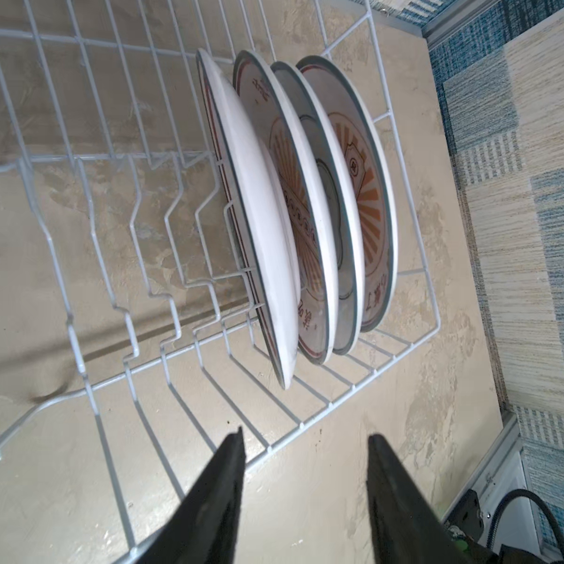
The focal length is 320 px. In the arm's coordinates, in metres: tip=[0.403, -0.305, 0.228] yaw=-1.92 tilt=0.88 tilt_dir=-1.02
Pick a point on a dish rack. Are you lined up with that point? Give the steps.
Dish rack: at (224, 322)
Going straight down, the gripper lands at: (156, 380)
Offset right in the image ≈ 0.055 m
Offset up in the image ≈ 0.045 m
Image right, in the arm's axes = (cos(yaw), sin(yaw)) = (cos(-1.92), sin(-1.92)) = (-0.342, -0.940)
Image up, in the arm's axes = (-sin(yaw), cos(yaw)) = (0.940, -0.342)
Move = offset right · image right + offset up · image up = 0.055 · (-0.342, -0.940) + 0.045 · (0.940, -0.342) = (0.023, -0.067) m
Goal = tip + move = (0.403, -0.305) + (0.023, -0.067) = (0.426, -0.372) m
Length of the move = √(0.023² + (-0.067)²) = 0.071 m
Lined up (within 0.02 m)? 0.071 ≥ 0.02, so no
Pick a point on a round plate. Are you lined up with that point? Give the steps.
Round plate: at (340, 100)
Going straight down, the gripper lands at: (156, 380)
Offset right in the image ≈ 0.048 m
Offset up in the image ≈ 0.155 m
Image right, in the arm's axes = (cos(yaw), sin(yaw)) = (cos(-1.92), sin(-1.92)) = (-0.342, -0.940)
Image up, in the arm's axes = (-sin(yaw), cos(yaw)) = (0.940, -0.342)
Move = offset right · image right + offset up · image up = 0.048 · (-0.342, -0.940) + 0.155 · (0.940, -0.342) = (0.129, -0.098) m
Goal = tip + move = (0.403, -0.305) + (0.129, -0.098) = (0.532, -0.403) m
Length of the move = √(0.129² + (-0.098)²) = 0.162 m
Lined up (within 0.02 m)? 0.162 ≥ 0.02, so no
